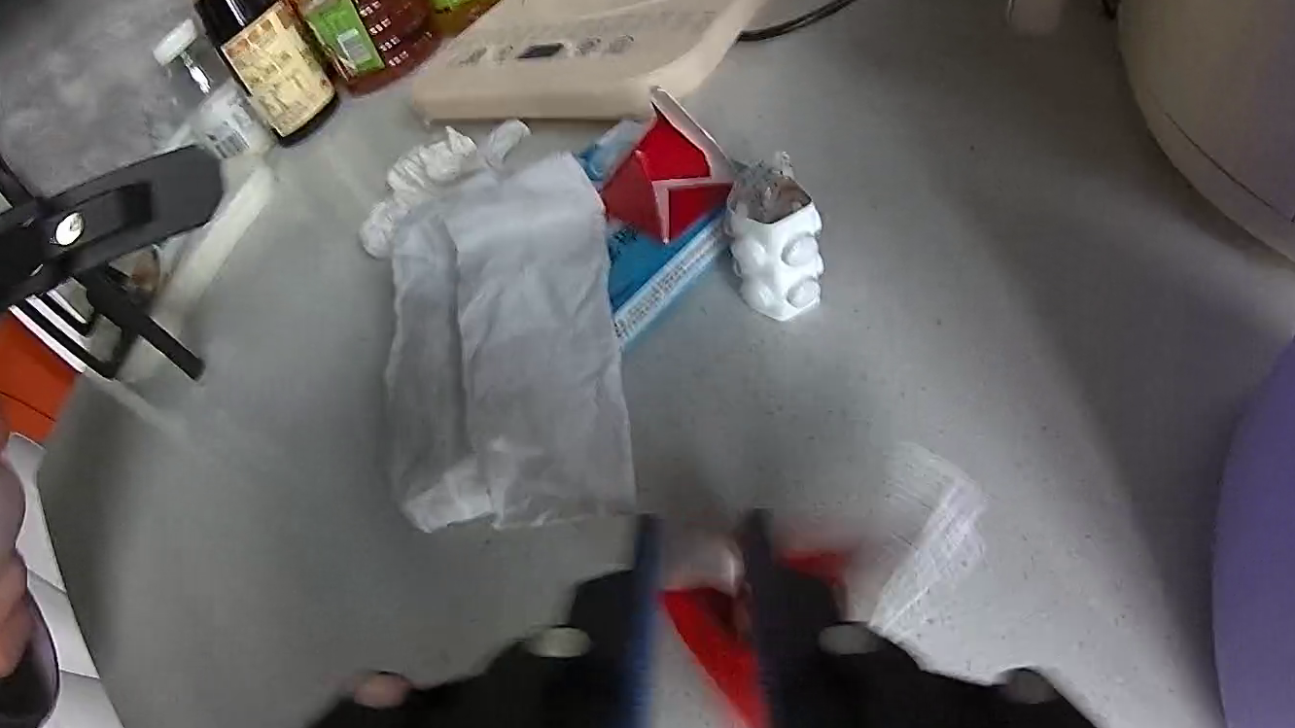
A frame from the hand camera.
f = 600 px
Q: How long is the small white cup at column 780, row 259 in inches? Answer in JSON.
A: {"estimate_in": 1.8}
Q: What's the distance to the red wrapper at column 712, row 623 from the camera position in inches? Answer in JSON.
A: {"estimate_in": 4.3}
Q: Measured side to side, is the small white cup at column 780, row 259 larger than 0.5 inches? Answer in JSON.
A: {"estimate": true}
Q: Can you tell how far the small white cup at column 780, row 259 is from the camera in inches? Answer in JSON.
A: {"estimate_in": 6.0}
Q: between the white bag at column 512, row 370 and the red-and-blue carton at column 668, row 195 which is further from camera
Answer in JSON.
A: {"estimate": "red-and-blue carton"}
